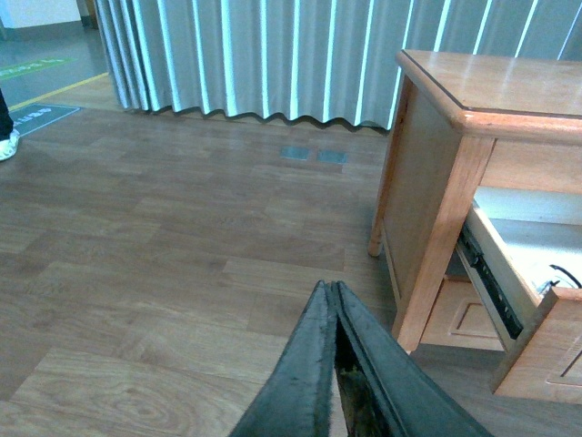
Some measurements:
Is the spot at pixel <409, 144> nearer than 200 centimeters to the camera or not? yes
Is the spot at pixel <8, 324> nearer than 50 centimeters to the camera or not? no
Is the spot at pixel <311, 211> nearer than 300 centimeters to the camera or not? yes
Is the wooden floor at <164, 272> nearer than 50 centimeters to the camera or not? no
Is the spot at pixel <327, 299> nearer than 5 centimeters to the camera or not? no
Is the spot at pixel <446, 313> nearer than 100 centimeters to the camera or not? yes
